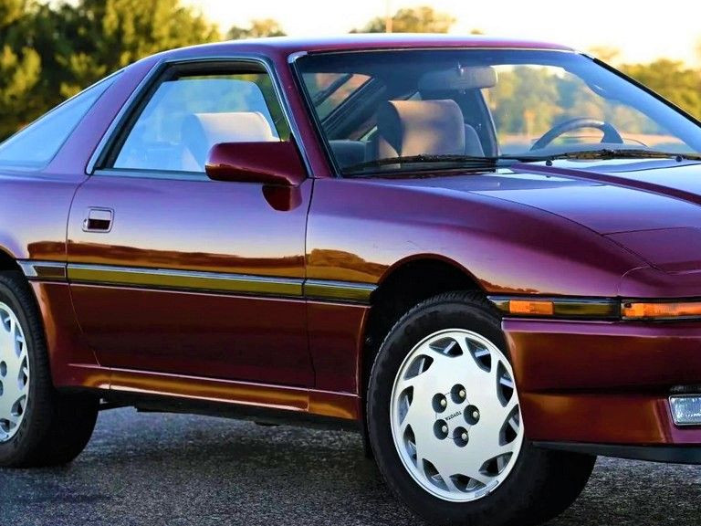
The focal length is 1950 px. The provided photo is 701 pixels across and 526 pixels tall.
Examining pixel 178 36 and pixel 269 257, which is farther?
pixel 178 36

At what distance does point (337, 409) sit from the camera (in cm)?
583

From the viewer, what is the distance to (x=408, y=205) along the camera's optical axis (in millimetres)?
5580

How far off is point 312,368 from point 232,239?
1.67 ft

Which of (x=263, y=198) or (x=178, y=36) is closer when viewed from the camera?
(x=263, y=198)

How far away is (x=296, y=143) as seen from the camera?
20.1 feet

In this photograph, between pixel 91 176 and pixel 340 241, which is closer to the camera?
pixel 340 241

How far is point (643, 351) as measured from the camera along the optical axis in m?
4.87

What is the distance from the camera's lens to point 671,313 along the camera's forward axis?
486 centimetres

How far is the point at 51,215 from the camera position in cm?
700

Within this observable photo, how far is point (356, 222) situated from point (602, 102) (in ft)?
4.39

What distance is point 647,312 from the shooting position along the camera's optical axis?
192 inches

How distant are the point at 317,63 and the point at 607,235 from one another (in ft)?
5.42

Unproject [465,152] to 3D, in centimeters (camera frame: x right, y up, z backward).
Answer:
(36, 35, -621)

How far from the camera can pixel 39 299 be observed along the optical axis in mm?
7023

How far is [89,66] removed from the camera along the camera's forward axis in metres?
74.7

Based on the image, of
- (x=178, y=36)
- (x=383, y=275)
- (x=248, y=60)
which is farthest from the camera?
(x=178, y=36)

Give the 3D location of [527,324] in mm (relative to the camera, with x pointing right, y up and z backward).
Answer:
(462, -162, -5100)

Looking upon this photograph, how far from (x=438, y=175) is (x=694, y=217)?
982 mm

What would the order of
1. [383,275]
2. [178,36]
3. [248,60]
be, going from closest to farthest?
[383,275], [248,60], [178,36]

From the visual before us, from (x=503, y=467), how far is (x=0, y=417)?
2.50m

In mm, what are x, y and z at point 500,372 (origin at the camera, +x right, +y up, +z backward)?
(407, -297, -5300)

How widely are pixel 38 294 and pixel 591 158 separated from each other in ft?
6.82
